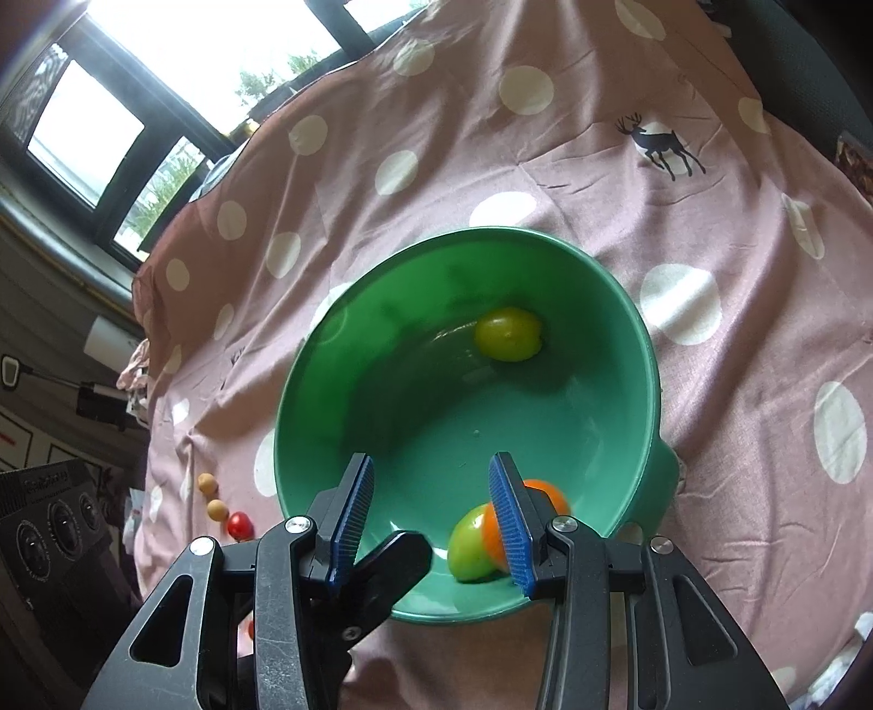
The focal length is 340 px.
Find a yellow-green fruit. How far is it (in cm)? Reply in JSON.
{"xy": [507, 333], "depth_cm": 19.9}
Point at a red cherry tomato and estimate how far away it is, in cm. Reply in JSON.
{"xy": [239, 524], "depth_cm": 26.4}
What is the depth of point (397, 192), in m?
0.364
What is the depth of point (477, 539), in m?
0.148
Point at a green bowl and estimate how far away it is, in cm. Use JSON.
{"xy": [310, 394], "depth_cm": 21.0}
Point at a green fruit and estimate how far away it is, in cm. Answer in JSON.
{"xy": [468, 546], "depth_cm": 15.0}
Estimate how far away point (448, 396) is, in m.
0.229
